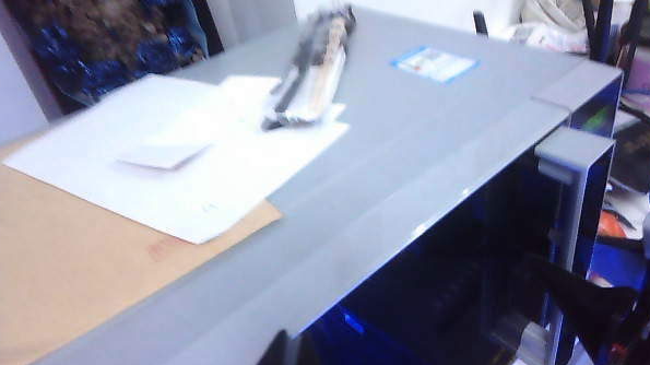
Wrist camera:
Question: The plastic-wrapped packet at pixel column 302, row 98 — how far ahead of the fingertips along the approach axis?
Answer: Measured along the approach axis, the fingertips are short of the plastic-wrapped packet at pixel column 302, row 98 by 11.1 inches.

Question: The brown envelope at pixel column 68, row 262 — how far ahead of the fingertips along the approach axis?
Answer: Measured along the approach axis, the fingertips are short of the brown envelope at pixel column 68, row 262 by 5.4 inches.

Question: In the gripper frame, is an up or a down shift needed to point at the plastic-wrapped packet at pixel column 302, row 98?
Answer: To aim directly at the plastic-wrapped packet at pixel column 302, row 98, the end effector must shift, in its own frame, down.

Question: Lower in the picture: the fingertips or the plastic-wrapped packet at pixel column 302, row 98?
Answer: In the picture, the fingertips appear lower than the plastic-wrapped packet at pixel column 302, row 98.

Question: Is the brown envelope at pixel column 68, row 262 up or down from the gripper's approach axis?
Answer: To aim directly at the brown envelope at pixel column 68, row 262, the end effector must shift, in its own frame, down.

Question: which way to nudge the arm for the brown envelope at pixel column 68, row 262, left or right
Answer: Relative to the gripper, the brown envelope at pixel column 68, row 262 is on the left.

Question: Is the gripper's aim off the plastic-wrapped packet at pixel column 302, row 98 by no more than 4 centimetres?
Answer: no

